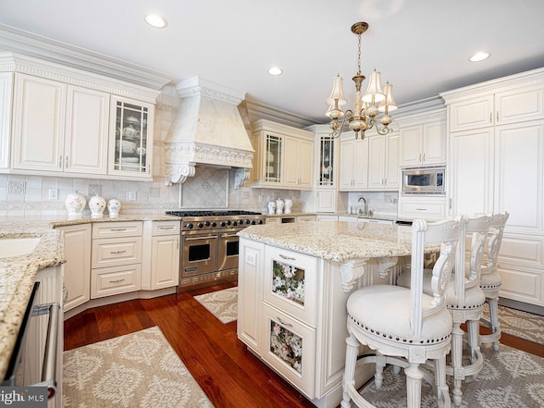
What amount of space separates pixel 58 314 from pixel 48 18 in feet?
9.17

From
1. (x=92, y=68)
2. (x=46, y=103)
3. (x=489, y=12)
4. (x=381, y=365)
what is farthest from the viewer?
(x=92, y=68)

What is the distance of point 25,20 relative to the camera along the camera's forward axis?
2413 mm

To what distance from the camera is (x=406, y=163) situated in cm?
404

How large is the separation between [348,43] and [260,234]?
6.95ft

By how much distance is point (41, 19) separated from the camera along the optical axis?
239 cm

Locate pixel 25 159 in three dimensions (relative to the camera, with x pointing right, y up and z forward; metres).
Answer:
(-2.32, 0.42, 2.55)

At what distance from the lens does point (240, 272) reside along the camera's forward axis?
206 centimetres

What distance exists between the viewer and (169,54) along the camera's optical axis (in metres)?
2.92

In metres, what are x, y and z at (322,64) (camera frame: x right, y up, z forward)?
(0.59, 1.61, 3.04)

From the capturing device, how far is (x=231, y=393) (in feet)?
5.38

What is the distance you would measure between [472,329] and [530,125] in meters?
2.47

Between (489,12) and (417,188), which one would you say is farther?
(417,188)

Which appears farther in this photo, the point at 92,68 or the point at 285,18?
the point at 92,68

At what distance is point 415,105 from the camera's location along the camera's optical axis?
4080 millimetres

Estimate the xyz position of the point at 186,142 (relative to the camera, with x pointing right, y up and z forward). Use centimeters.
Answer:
(-111, 79, 345)

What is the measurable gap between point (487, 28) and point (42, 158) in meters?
4.29

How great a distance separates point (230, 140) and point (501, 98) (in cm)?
332

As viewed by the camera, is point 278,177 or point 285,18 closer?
point 285,18

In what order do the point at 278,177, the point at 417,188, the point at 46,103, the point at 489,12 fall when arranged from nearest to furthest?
the point at 489,12
the point at 46,103
the point at 417,188
the point at 278,177

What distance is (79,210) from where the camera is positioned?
2.91 meters

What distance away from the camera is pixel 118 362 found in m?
1.93

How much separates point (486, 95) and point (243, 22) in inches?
114
